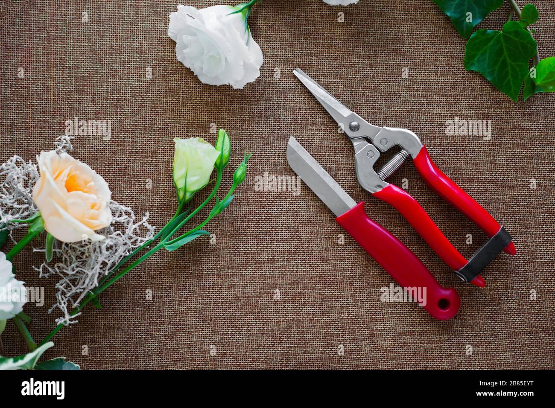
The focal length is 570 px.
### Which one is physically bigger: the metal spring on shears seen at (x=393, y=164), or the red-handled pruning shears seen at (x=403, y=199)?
It'd be the red-handled pruning shears.

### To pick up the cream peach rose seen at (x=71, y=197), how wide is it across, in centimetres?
5.7 centimeters or so.

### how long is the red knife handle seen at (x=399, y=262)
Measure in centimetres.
10.3 centimeters end to end.

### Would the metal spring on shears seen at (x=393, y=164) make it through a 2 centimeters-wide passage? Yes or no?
yes

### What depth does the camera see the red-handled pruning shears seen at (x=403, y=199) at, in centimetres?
It's 38.6 centimeters away.

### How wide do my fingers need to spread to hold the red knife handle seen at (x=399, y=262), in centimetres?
Around 2.1 centimeters, I'd say.

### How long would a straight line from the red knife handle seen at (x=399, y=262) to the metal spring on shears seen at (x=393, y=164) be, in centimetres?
roughly 6.7 centimeters

